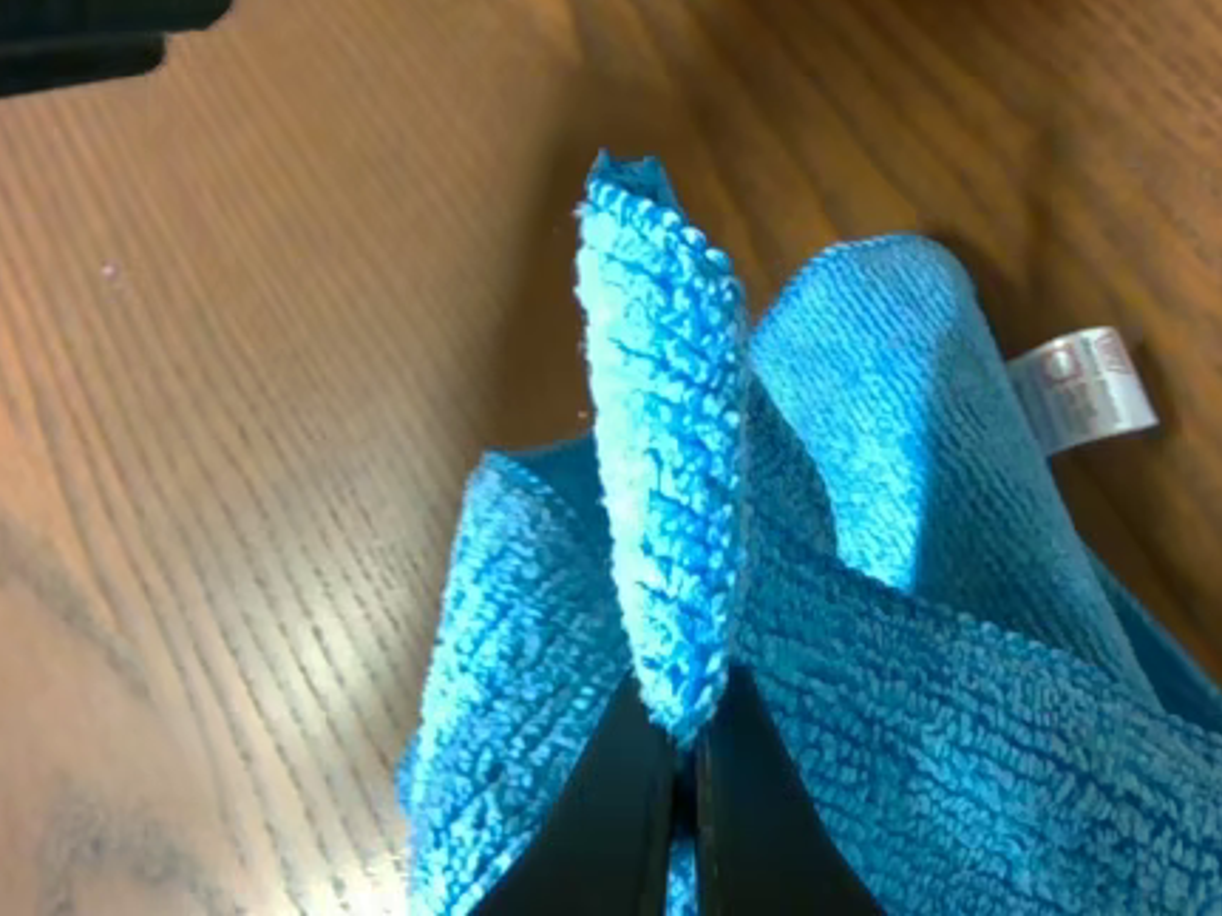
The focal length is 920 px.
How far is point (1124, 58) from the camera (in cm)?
20.9
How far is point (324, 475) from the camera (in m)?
0.228
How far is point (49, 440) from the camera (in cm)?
24.8
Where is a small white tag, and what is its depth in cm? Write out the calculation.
Pixel: (1075, 378)
Edges: (1056, 338), (1100, 437)
Span in the image = sqrt((1100 - 1056)**2 + (437 - 338)**2) = 108 px
True span ~ 2.2 cm
Distance from the camera = focal length * true span / span in the image = 920 * 2.2 / 108 = 18.7 cm
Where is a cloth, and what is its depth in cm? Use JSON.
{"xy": [1002, 778], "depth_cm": 9.9}
